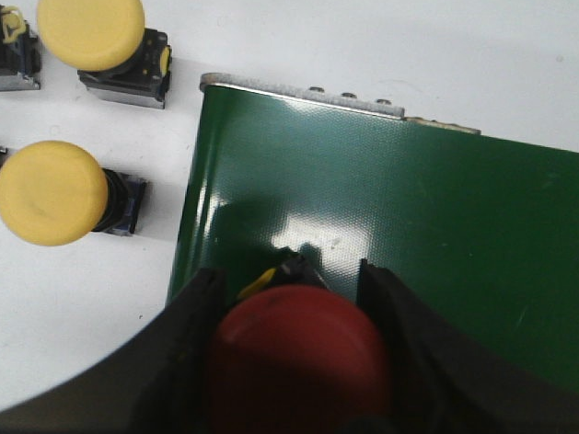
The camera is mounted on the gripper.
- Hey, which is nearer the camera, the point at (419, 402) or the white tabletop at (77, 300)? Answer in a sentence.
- It looks like the point at (419, 402) is nearer.
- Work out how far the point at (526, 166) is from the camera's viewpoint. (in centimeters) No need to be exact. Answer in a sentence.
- That's 18 centimeters.
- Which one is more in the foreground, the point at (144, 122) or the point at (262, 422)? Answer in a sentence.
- The point at (262, 422) is nearer the lens.
